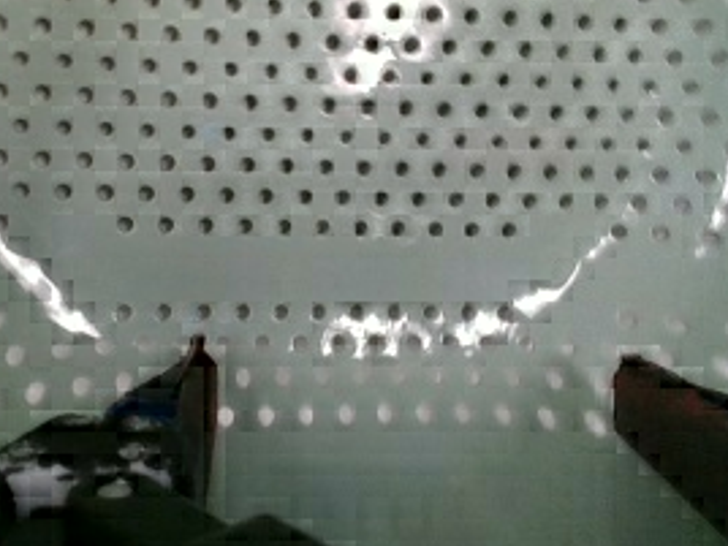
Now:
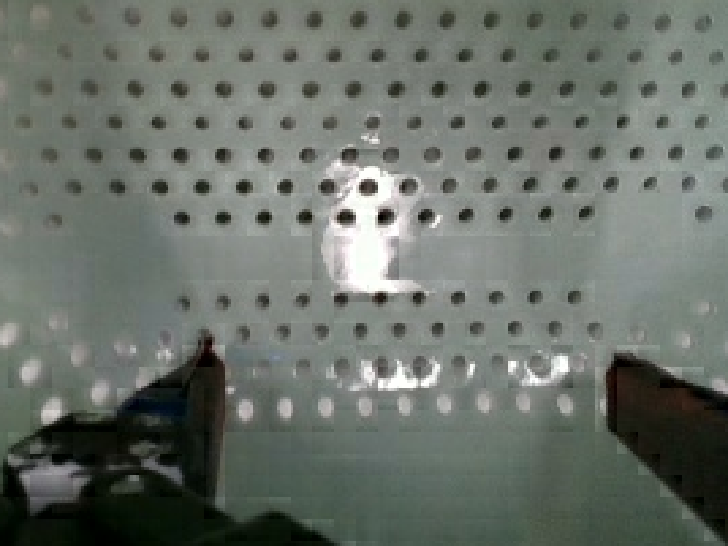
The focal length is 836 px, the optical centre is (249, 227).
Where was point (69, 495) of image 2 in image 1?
on the gripper
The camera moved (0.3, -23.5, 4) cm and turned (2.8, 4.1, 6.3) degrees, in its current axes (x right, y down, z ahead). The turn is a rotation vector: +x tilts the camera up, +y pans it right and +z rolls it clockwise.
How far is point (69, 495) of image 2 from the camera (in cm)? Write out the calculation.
Same point in image 1: it moves with the camera, so can't triangulate
Depth by eye: about 10.6 cm
